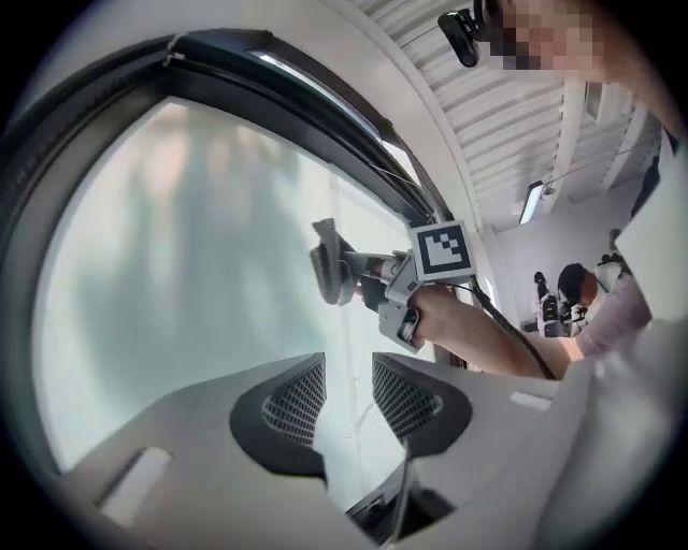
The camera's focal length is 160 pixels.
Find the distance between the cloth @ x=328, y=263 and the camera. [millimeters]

243 mm

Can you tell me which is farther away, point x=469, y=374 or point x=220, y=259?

point x=220, y=259

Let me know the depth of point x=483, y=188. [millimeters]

1798 mm

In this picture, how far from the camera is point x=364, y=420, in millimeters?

230 mm

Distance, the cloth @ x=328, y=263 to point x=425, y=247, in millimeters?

137 mm

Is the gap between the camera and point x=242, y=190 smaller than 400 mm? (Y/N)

Y

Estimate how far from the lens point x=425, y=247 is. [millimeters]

174 mm

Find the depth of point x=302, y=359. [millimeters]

97 mm

